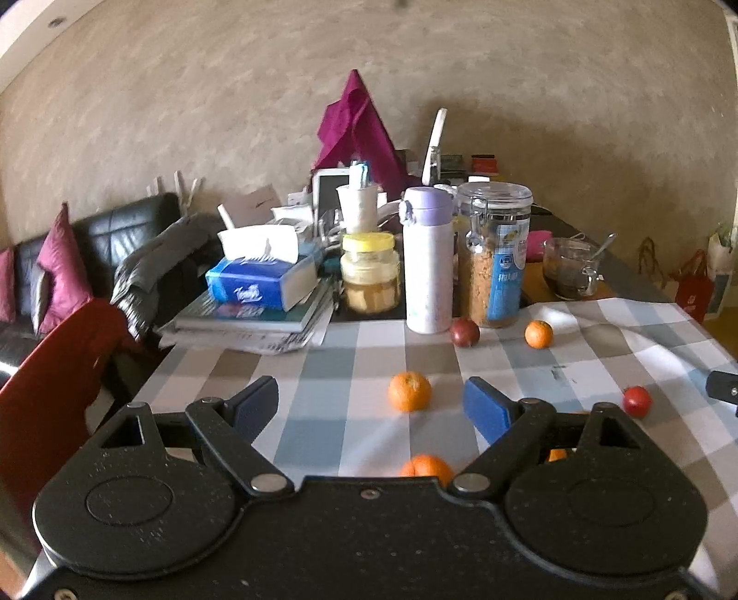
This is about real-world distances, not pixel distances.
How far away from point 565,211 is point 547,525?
68.80 inches

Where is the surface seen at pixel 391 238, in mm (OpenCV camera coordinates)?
(28, -91, 495)

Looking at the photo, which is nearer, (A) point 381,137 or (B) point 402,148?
(A) point 381,137

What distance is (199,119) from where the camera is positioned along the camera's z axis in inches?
53.74

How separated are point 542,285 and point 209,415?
1.827ft

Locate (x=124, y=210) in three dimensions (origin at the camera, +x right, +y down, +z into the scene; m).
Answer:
(-1.302, -0.473, 1.417)

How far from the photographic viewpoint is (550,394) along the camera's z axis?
33.8 cm

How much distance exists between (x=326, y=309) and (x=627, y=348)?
0.46 metres

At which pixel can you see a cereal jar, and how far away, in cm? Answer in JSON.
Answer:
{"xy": [496, 255], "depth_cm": 41.1}

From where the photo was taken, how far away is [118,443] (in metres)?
0.07

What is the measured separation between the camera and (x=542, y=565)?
37mm

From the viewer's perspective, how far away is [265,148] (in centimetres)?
143.5

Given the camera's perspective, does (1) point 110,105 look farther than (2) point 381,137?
Yes

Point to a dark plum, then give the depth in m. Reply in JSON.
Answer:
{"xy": [464, 331], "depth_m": 0.420}

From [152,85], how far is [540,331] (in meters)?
2.00

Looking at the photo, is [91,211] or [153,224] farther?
[91,211]

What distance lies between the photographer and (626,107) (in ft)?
3.81

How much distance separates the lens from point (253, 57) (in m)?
1.22

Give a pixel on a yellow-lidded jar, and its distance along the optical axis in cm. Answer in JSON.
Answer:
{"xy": [371, 271], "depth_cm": 49.1}

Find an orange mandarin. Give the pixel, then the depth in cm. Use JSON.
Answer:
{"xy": [410, 391], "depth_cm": 33.0}

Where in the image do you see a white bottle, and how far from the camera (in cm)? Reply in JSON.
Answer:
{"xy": [428, 258], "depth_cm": 42.1}

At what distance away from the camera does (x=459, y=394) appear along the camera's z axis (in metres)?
0.36

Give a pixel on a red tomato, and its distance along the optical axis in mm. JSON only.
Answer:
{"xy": [638, 400], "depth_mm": 272}
